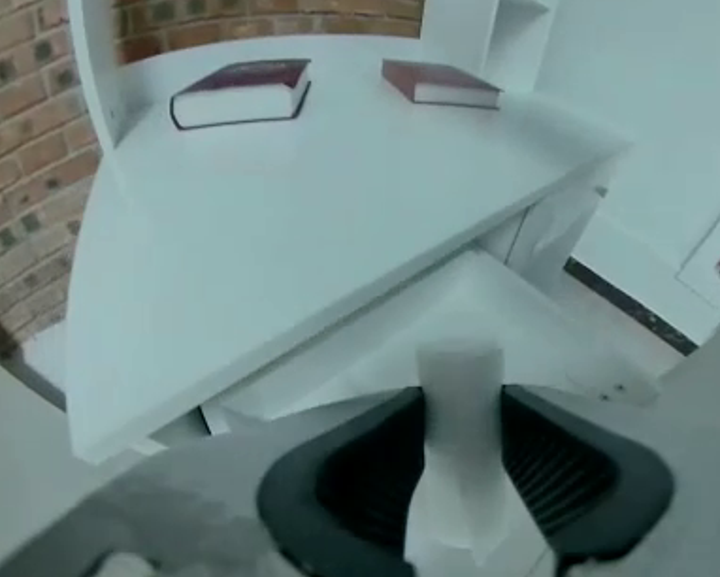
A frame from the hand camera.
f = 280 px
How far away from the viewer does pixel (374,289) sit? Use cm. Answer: 16.7 centimeters
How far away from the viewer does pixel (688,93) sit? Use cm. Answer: 34.0 centimeters
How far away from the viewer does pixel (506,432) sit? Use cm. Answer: 10.0 centimeters
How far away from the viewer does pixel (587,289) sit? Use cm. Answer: 104.5 centimeters
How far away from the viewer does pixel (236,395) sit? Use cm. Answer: 23.3 centimeters
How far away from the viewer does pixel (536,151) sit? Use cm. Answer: 28.5 centimeters
